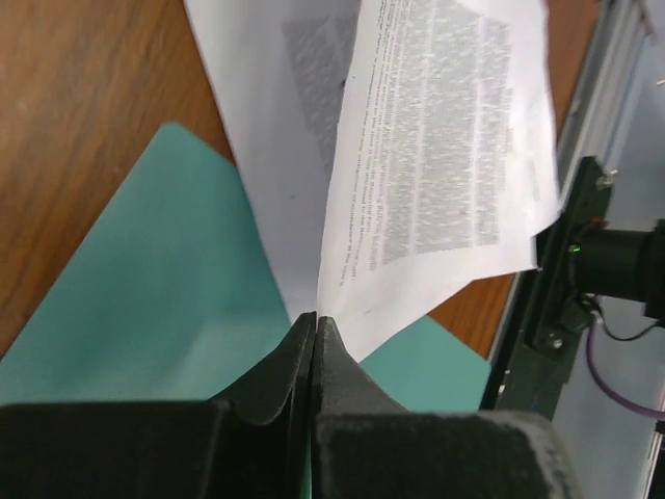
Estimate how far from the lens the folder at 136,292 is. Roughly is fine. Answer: Close to 165 millimeters.
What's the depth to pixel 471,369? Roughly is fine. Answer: That's 324 millimeters.
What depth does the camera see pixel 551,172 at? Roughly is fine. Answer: It's roughly 370 millimeters from the lens.
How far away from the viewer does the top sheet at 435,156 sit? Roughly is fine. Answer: Depth: 262 millimeters.
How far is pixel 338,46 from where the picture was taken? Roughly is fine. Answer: Roughly 212 millimeters.
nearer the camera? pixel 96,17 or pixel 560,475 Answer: Should be pixel 560,475.
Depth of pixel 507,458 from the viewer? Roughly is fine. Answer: Roughly 30 millimeters from the viewpoint.
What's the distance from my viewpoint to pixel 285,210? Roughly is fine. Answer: Roughly 204 millimeters from the viewpoint.
